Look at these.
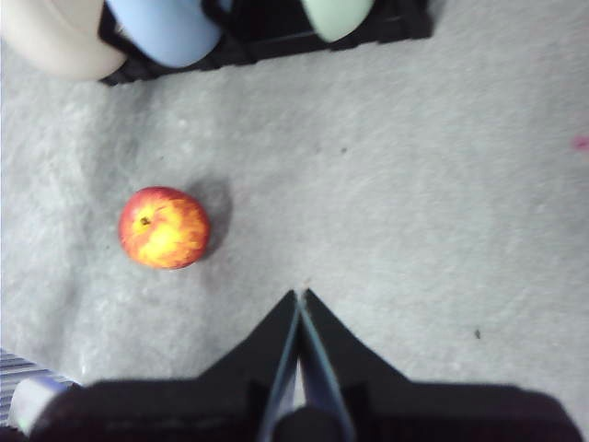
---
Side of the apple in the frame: left.
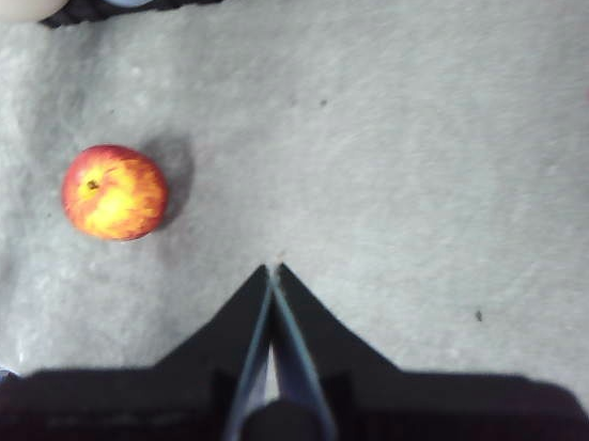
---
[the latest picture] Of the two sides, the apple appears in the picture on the left.
